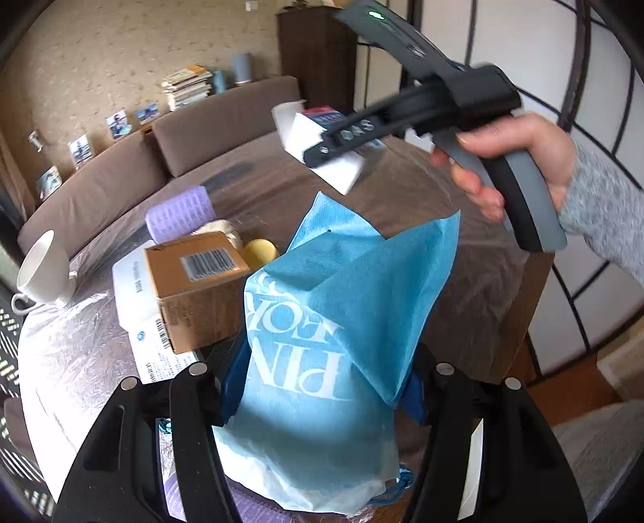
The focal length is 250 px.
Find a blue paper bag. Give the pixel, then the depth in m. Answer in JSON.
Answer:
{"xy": [342, 322], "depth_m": 0.078}

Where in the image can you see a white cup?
(42, 270)

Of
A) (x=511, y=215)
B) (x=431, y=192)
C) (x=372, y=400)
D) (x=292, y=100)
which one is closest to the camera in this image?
(x=372, y=400)

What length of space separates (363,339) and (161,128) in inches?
52.15

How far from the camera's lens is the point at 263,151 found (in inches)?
13.29

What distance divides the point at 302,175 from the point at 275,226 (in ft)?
0.306

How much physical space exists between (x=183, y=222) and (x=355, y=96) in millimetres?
1641

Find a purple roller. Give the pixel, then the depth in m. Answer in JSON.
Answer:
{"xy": [179, 211], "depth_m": 0.206}

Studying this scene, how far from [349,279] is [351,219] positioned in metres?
0.039

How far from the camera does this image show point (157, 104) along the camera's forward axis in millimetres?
971

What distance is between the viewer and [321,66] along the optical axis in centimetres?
117.1

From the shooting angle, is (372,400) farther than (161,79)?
No

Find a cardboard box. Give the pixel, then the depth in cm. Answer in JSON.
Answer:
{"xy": [197, 290], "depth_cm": 11.4}

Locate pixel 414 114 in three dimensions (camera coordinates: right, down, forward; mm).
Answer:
(50, -77, 106)

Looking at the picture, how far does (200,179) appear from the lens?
0.299m

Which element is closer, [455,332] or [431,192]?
[455,332]

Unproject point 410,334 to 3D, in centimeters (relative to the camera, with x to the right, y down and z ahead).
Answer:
(3.3, 2.6, 8.3)

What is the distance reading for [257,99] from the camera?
115.4 centimetres

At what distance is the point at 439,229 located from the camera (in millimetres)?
92

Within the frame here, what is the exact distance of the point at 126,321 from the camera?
145 millimetres

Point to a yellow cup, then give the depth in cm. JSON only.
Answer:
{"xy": [262, 252], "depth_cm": 16.4}

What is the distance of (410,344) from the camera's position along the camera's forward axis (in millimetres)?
81
